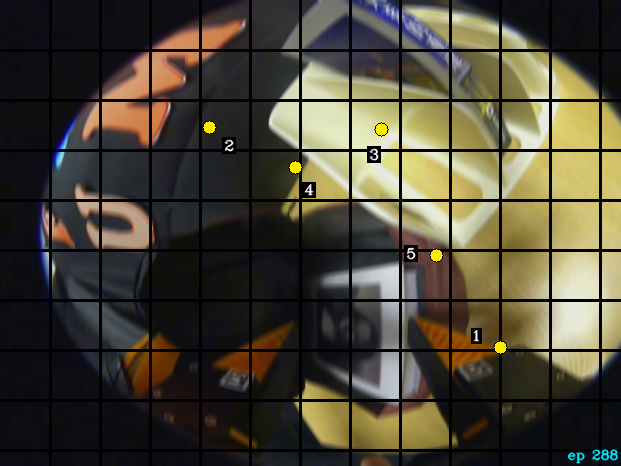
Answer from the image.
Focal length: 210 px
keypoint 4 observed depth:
0.546 metres
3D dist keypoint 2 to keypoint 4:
0.267 metres
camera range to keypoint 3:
0.265 metres
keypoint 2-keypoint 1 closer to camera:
keypoint 1
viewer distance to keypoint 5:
0.158 metres
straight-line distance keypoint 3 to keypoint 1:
0.355 metres
